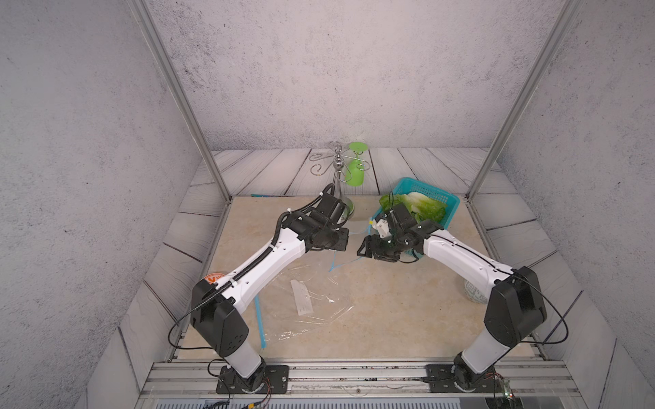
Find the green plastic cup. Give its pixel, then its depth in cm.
(354, 171), 108.3 cm
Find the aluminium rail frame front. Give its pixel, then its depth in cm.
(563, 390), 72.6 cm
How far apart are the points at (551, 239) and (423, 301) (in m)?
0.45
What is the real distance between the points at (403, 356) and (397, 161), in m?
0.76
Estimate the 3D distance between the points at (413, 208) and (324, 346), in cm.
63.6
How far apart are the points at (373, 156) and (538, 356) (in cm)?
89.5
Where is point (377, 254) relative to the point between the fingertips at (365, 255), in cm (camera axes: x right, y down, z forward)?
2.2, -2.0, -10.6
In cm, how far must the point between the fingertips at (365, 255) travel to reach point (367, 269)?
14.9
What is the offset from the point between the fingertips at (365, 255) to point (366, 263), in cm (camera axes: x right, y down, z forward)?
1.9, 5.5, 15.0
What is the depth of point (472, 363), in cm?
62.3
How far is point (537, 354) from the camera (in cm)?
81.4
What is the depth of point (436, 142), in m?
1.06
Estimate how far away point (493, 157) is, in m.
1.07
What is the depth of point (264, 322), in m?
0.85
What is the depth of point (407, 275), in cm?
97.1
